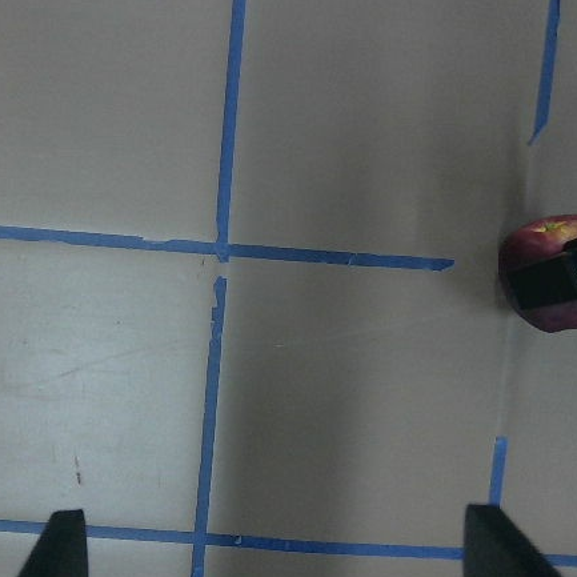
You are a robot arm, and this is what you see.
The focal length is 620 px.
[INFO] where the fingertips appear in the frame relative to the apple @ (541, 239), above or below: below
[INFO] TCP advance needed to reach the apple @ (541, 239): 29 cm
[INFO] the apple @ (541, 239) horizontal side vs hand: right
